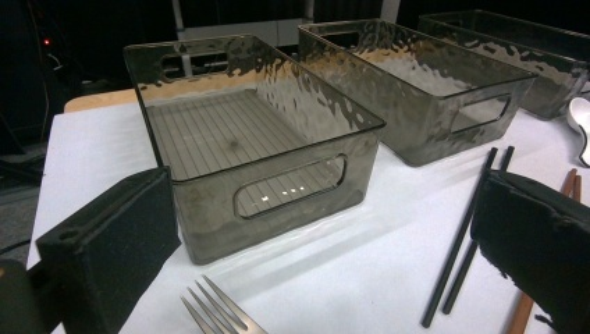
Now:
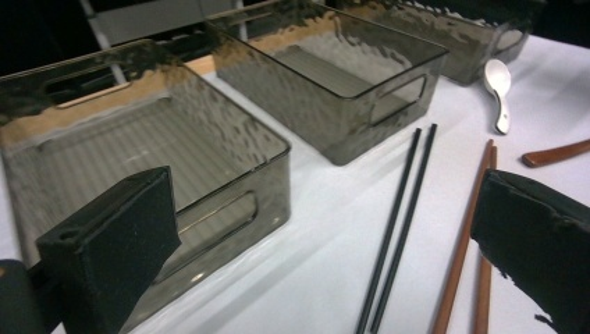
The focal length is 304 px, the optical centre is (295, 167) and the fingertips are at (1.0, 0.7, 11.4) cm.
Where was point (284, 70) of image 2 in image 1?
[372, 70]
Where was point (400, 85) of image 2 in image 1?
[486, 97]
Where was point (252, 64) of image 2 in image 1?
[339, 67]
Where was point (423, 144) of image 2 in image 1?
[499, 161]
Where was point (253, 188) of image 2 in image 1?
[346, 152]
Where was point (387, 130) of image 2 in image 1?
[463, 143]
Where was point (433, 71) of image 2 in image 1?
[517, 93]
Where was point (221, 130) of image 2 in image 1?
[306, 116]
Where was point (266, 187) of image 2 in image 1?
[357, 156]
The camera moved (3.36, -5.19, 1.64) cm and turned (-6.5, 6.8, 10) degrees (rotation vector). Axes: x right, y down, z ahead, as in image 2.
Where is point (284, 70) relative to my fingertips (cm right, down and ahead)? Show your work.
In image 1: (372, 70)
Lens distortion: small
Corrected for the turn = (372, 70) rotated by (6.5, -6.8, -10) degrees = (316, 24)
Disparity in y = 24 - 70 = -46 px
Pixels from centre = 24 - 167 = -143 px
Depth = (focal length * move down - pixels from centre * move ahead) / disparity = (304 * (-5.19) - (-143) * 1.64) / (-46) = (-1577.76 - (-234.52)) / (-46) = -1343.24 / (-46) = 29.2 cm
Right of the camera = (x - centre x) * depth / focal length = (284 - 295) * 29.2 / 304 = -1.1 cm
Down from the camera = (y - centre y) * depth / focal length = (70 - 167) * 29.2 / 304 = -9.3 cm
From the fingertips = (right, down, depth) - fingertips = (-1.1, -9.3, 29.2) - (1.0, 0.7, 11.4) = (-2.1, -10.0, 17.8) cm
Between the fingers? no
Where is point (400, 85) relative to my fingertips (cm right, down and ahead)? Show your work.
In image 1: (486, 97)
Lens distortion: small
Corrected for the turn = (486, 97) rotated by (6.5, -6.8, -10) degrees = (428, 37)
Disparity in y = 37 - 85 = -48 px
Pixels from centre = 37 - 167 = -130 px
Depth = (focal length * move down - pixels from centre * move ahead) / disparity = (304 * (-5.19) - (-130) * 1.64) / (-48) = (-1577.76 - (-213.2)) / (-48) = -1364.56 / (-48) = 28.4 cm
Right of the camera = (x - centre x) * depth / focal length = (400 - 295) * 28.4 / 304 = 9.8 cm
Down from the camera = (y - centre y) * depth / focal length = (85 - 167) * 28.4 / 304 = -7.7 cm
From the fingertips = (right, down, depth) - fingertips = (9.8, -7.7, 28.4) - (1.0, 0.7, 11.4) = (8.8, -8.4, 17.0) cm
Between the fingers? no
